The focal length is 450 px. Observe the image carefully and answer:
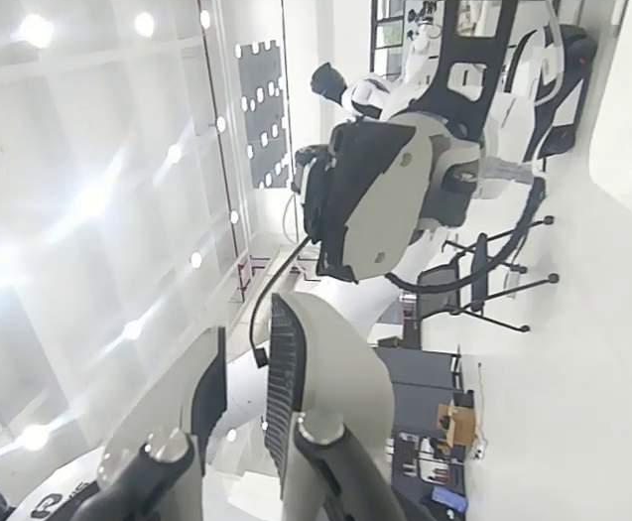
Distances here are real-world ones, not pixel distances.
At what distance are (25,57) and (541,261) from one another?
5.129 metres

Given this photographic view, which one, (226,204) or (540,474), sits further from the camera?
(226,204)

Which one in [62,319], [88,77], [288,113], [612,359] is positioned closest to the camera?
[612,359]

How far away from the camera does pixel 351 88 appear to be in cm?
301.1

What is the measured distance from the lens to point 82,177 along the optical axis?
5.016m

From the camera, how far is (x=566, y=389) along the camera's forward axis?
2.591 m

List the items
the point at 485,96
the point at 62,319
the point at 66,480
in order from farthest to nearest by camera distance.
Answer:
the point at 62,319, the point at 66,480, the point at 485,96

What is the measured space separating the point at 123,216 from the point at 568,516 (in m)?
5.357

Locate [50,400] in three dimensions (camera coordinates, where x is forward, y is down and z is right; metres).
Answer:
(4.526, 1.637, -3.124)

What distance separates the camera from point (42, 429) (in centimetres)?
440.4

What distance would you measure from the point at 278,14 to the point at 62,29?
3.291 m

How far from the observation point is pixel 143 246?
592.2 centimetres

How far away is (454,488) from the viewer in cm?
483.9

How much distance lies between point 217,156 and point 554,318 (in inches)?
235.88

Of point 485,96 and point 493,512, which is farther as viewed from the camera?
point 493,512

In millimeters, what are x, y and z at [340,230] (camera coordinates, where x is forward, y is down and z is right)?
(179, -10, 7)

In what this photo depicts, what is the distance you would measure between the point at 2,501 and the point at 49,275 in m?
4.772

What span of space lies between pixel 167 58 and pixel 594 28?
213.45 inches

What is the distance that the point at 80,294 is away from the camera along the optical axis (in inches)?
192.63

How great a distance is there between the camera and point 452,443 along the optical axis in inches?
196.91

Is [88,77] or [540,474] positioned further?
[88,77]

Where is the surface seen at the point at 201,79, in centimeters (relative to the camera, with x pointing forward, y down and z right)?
(726.8, -280.2, -189.2)

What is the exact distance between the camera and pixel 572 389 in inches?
98.16
